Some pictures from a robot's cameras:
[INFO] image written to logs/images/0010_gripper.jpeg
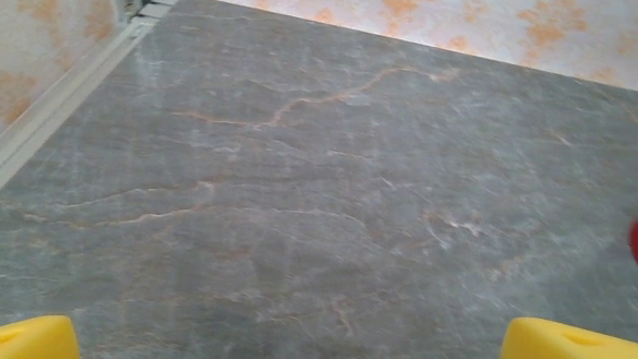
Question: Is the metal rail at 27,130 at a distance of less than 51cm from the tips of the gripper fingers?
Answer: Yes.

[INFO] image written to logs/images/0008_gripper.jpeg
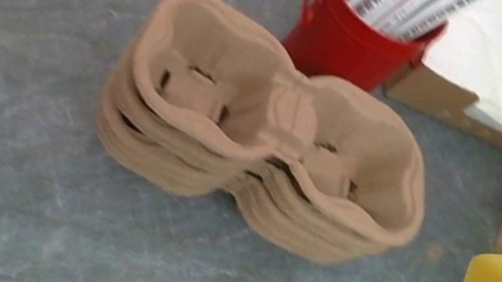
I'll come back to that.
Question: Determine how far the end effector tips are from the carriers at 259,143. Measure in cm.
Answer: It measures 23.9cm.

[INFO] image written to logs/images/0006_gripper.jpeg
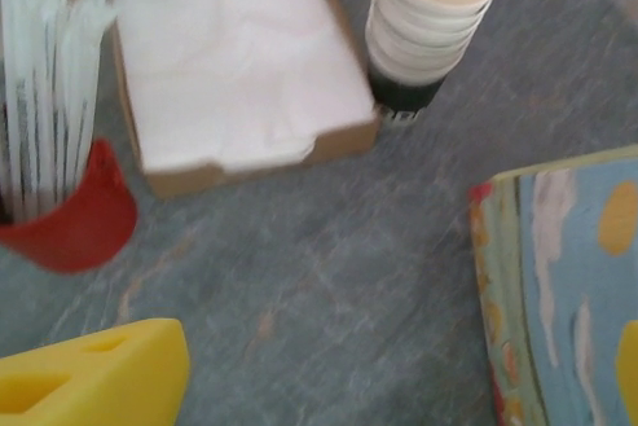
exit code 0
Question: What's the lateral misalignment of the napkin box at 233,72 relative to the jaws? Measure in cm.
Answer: 15.8cm to the left or so.

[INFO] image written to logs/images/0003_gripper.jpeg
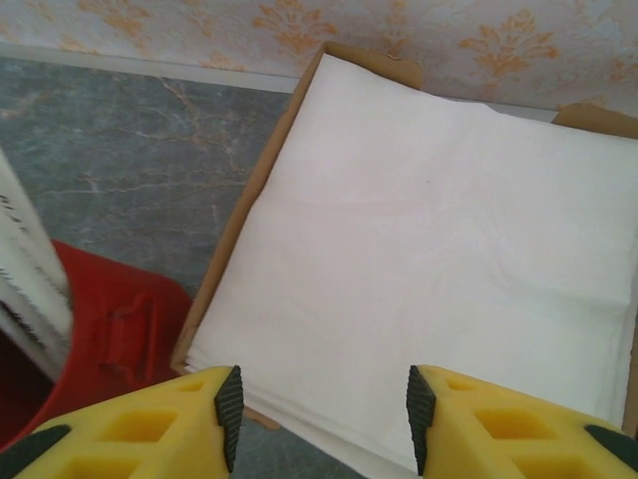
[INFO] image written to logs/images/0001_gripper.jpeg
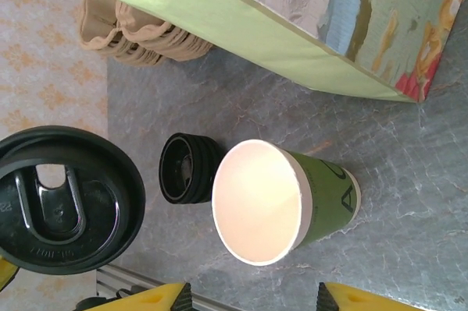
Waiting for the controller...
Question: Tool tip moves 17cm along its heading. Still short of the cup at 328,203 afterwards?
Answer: No.

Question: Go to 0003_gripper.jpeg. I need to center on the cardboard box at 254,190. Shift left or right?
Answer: I'm going with left.

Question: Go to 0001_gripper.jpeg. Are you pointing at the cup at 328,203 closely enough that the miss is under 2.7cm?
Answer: No.

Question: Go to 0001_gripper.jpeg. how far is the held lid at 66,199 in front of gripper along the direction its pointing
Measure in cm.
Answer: Around 7.5cm to go.

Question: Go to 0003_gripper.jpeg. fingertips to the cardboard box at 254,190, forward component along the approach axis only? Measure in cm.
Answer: It's 14.8cm.

